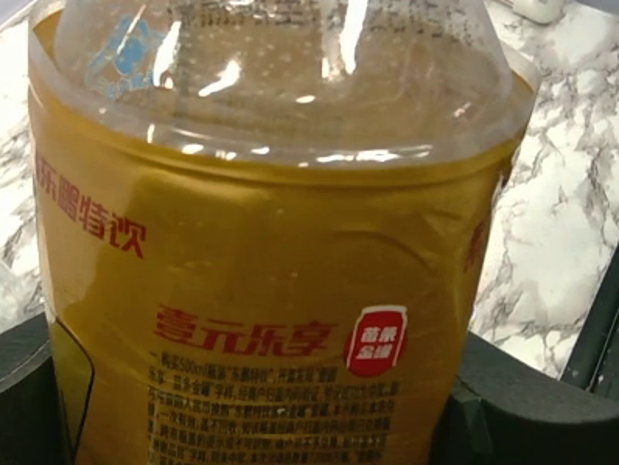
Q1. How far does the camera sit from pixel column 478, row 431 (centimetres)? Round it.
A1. 7 centimetres

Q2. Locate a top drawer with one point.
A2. can't see any top drawer

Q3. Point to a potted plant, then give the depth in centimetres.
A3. not found

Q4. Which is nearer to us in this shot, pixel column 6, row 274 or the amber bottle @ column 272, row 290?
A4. the amber bottle @ column 272, row 290

